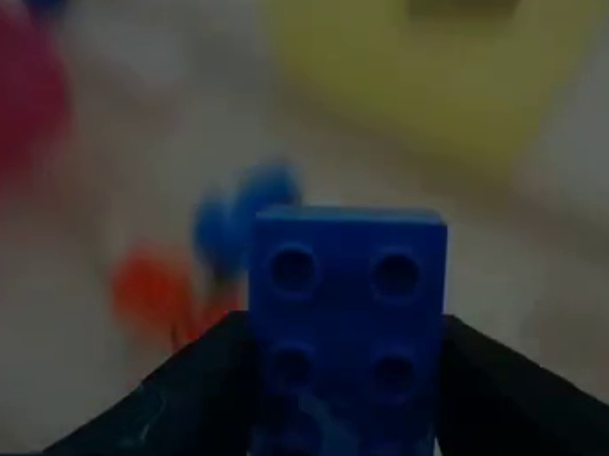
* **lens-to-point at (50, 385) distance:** 30.2 cm
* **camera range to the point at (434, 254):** 9.1 cm
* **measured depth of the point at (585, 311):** 30.6 cm
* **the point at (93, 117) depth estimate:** 38.1 cm
